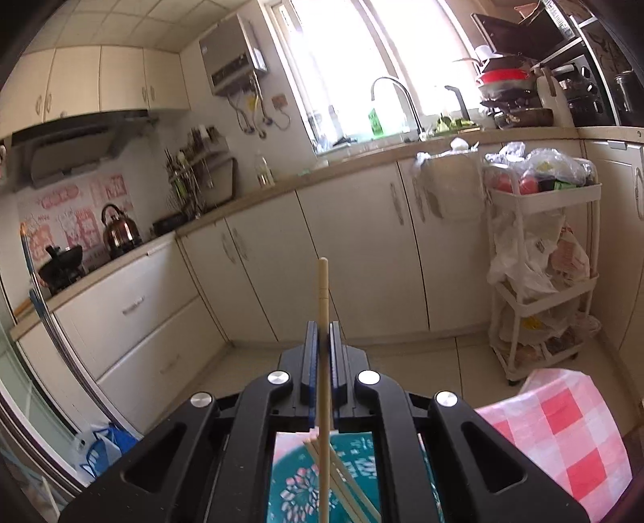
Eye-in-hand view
Prompt: Which is closer: the point at x=232, y=210, the point at x=361, y=163?
Response: point at x=361, y=163

Prompt: Which is closer: the point at x=186, y=120, the point at x=436, y=209?
Response: point at x=436, y=209

Prompt: Which is closer: the point at x=519, y=185, the point at x=352, y=64?
Response: point at x=519, y=185

